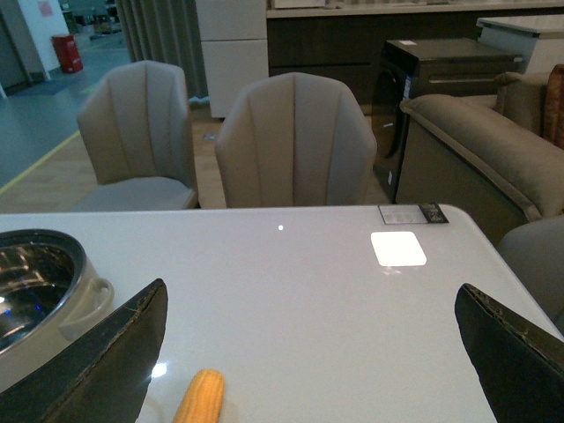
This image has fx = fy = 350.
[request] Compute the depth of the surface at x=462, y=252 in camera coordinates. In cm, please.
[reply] 67.9 centimetres
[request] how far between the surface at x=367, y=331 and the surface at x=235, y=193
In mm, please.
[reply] 648 millimetres
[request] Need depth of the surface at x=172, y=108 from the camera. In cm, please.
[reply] 129.9 centimetres
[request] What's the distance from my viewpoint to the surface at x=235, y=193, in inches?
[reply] 41.8 inches
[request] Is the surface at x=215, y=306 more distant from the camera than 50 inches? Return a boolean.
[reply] False
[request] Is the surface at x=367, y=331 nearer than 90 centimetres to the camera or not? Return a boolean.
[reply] True
